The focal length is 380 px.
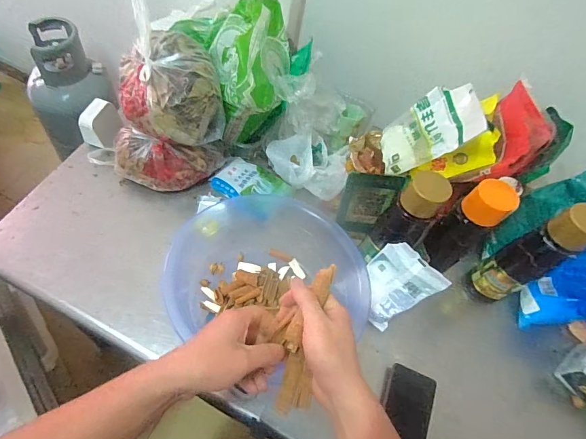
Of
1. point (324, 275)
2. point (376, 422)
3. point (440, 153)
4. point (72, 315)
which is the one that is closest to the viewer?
point (376, 422)

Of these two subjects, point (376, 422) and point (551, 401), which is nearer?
point (376, 422)

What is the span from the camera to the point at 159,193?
73.0 cm

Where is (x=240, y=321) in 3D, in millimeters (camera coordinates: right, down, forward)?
(-56, 104, 376)

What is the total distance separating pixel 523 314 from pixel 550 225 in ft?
0.677

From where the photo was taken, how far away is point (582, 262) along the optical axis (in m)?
0.697

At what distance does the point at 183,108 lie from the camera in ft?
2.054

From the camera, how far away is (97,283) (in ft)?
2.142

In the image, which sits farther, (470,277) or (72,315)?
(470,277)

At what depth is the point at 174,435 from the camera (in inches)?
43.75

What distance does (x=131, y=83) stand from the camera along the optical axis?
25.00 inches

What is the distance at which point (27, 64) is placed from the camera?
4.058 feet

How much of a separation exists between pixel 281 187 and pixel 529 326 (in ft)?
1.700

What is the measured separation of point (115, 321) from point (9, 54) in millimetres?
1146

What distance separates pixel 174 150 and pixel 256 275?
0.283 meters

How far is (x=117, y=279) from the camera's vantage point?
67.1 centimetres

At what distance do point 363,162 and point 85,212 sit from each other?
0.534 metres

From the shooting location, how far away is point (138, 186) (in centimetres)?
72.0

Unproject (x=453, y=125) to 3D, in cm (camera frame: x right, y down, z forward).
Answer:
(27.7, -16.6, 71.9)

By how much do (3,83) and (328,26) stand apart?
3.767 ft

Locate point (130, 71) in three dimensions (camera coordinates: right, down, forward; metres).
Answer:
(-0.286, -0.258, 0.634)

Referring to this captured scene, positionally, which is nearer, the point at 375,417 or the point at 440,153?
the point at 375,417

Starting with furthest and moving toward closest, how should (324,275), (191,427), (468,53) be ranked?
(191,427) → (468,53) → (324,275)
